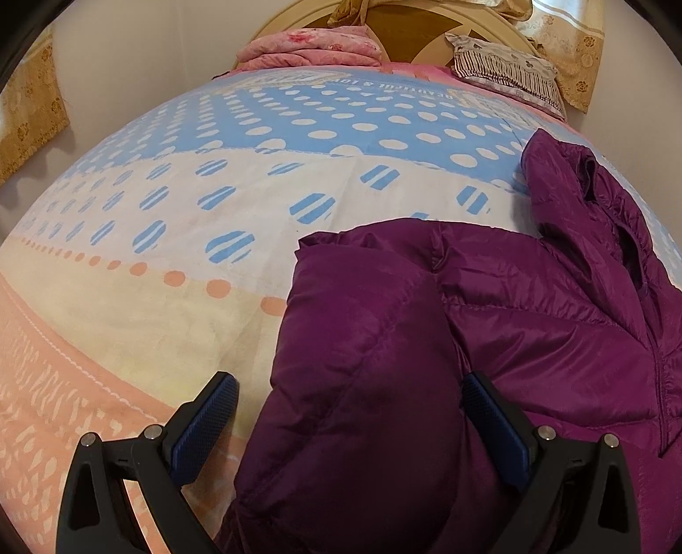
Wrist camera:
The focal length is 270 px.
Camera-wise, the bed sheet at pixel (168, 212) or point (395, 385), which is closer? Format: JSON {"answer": "point (395, 385)"}
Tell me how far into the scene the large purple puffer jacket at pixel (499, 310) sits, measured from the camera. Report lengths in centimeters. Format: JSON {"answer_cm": 10.6}
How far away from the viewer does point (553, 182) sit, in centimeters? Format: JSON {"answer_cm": 14.5}
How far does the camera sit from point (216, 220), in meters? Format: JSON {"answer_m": 0.160}
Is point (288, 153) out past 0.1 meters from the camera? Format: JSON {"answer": true}
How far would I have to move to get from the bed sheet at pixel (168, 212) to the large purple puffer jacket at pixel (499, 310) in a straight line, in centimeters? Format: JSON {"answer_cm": 21.8}
